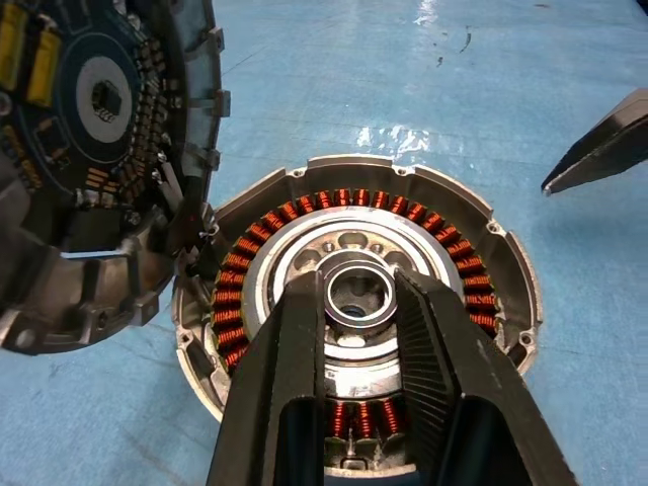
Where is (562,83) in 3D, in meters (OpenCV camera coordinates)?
(0.132, -0.090, 0.218)

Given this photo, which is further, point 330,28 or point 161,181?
point 330,28

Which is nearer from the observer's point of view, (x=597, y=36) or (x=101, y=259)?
(x=101, y=259)

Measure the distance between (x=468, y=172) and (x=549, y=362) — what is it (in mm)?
89

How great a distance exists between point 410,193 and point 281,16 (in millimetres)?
225

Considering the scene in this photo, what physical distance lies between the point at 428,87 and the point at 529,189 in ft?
0.290

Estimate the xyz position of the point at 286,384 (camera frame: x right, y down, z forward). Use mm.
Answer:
(-6, 22, 63)

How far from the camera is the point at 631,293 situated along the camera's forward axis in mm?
135

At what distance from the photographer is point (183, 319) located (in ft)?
0.338

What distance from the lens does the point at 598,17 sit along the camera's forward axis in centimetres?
26.4

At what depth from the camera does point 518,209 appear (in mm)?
162

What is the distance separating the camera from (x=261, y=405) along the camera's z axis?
61 mm

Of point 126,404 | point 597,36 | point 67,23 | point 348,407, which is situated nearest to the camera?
point 67,23

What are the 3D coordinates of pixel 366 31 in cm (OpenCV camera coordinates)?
(2.8, -14.5, 26.7)

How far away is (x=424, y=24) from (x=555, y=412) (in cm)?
25.3

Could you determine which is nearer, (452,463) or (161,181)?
(452,463)

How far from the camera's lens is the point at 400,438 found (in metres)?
0.086

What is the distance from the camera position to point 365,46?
0.835ft

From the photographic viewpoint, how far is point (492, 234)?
0.373ft

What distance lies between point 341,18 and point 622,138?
0.218 m

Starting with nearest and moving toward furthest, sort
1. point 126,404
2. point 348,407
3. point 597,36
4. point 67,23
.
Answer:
point 67,23
point 348,407
point 126,404
point 597,36

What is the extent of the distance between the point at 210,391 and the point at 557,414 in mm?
97

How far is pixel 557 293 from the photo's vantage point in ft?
0.449
